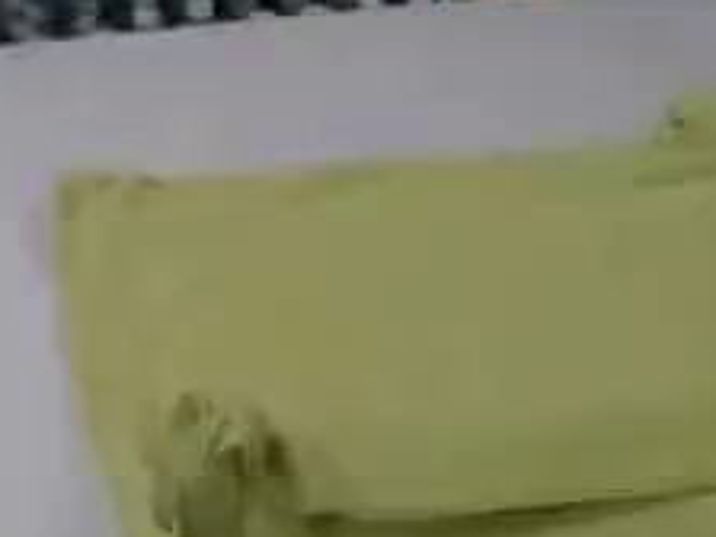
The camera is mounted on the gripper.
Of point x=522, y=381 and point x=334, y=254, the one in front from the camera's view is point x=522, y=381.
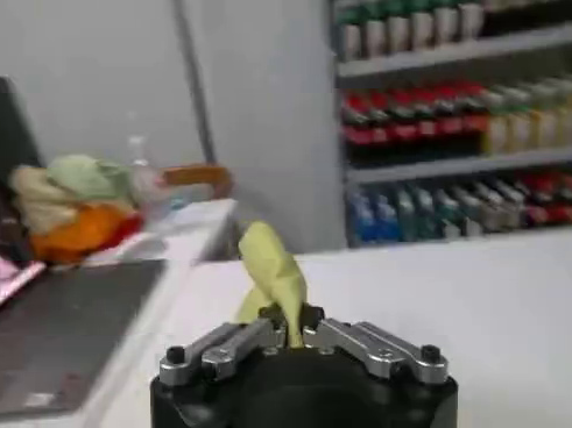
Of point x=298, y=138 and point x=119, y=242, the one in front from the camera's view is point x=119, y=242.
